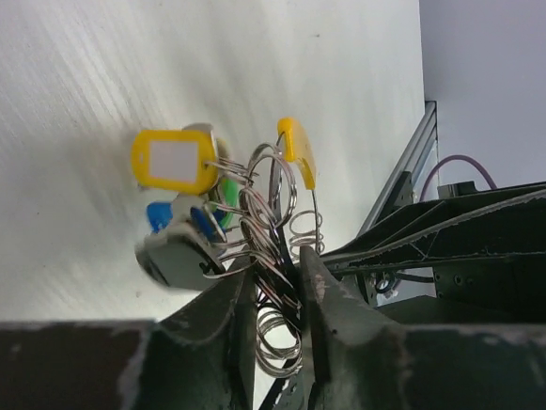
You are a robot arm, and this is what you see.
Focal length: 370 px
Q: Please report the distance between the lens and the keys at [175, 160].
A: 141 millimetres
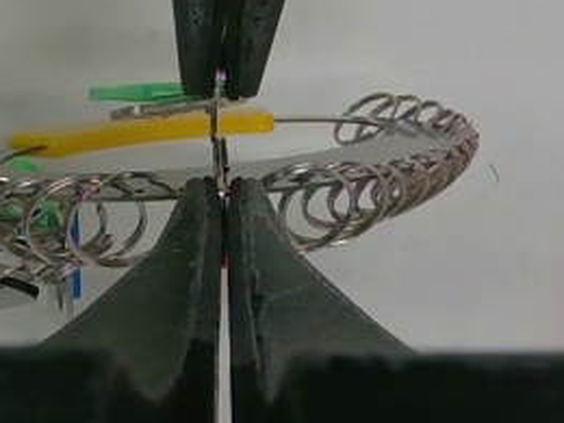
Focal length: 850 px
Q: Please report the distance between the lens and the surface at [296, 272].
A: 101 millimetres
